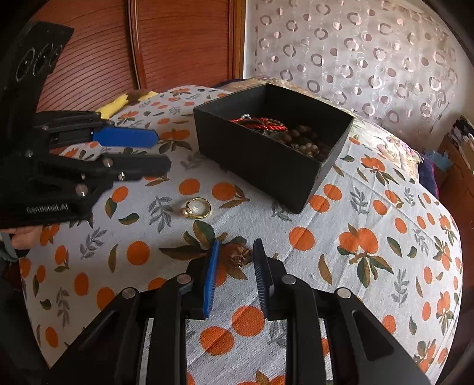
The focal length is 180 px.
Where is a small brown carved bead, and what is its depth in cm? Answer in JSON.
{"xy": [238, 255], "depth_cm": 12.5}
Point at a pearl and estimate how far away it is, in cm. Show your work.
Location: (198, 208)
Endpoints: (181, 208), (211, 208)
Span in the image = 211 − 181 = 30 px
Real span ≈ 2.5 cm
Distance from the camera = focal length × real span ÷ span in the image = 180 × 2.5 ÷ 30 = 15.0 cm
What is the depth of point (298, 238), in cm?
13.5
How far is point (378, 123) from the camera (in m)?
1.36
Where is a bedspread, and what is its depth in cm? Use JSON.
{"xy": [355, 266], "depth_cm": 11.8}
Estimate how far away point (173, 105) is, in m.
0.30
